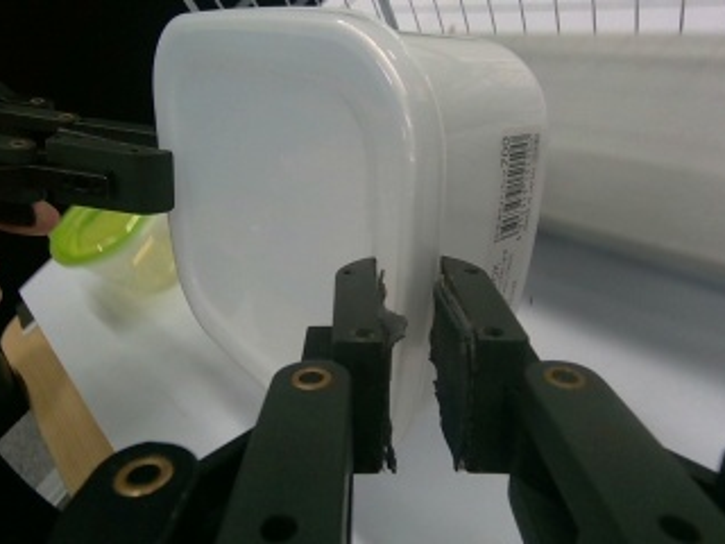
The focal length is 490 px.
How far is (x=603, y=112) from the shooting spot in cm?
27.2

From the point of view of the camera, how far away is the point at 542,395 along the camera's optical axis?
0.067 meters

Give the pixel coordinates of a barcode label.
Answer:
[510, 189]

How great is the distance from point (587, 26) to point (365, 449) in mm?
349

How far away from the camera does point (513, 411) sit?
76 mm

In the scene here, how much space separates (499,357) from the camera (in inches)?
2.98

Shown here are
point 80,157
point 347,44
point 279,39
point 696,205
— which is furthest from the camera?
point 696,205

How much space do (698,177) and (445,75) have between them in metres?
0.174

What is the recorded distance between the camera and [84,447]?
317 millimetres

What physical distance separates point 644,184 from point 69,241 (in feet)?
1.198

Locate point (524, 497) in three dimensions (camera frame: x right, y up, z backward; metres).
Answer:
(0.024, -0.033, -0.073)

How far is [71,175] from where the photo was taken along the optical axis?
16.7cm

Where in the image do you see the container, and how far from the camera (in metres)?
[338,180], 0.127 metres

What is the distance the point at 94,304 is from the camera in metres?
0.394

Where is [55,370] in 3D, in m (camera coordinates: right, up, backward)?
(-0.245, -0.079, -0.390)

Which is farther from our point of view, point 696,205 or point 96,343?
point 96,343

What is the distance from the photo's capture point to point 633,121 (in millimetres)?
260

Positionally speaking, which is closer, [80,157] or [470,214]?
[470,214]

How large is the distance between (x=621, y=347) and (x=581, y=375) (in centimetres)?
16.1
